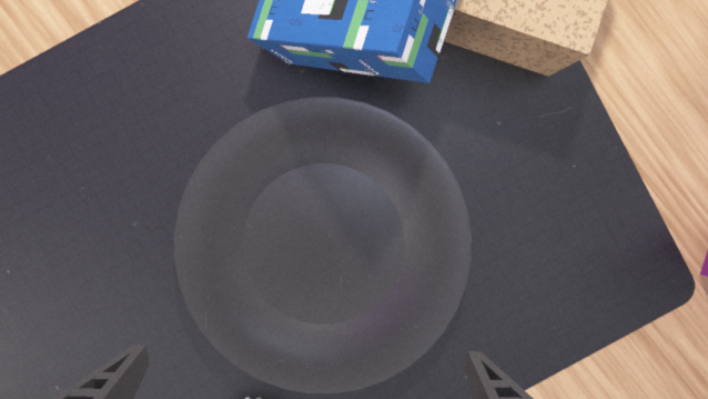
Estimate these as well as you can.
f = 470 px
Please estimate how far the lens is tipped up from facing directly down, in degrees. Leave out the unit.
3
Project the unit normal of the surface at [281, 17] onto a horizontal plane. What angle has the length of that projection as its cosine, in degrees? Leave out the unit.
53
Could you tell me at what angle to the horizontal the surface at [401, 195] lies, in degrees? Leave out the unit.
25
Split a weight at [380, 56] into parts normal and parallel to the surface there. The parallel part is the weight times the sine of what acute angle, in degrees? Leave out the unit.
89
